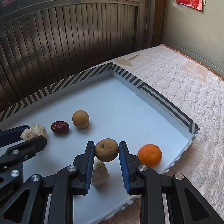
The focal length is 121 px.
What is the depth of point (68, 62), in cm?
38.1
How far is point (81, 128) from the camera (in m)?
0.187
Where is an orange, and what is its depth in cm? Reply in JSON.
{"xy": [149, 155], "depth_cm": 12.9}
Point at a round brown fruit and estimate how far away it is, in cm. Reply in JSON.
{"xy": [106, 149], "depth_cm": 11.1}
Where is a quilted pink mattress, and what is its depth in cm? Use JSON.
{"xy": [191, 85], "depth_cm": 26.3}
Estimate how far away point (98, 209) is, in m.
0.111
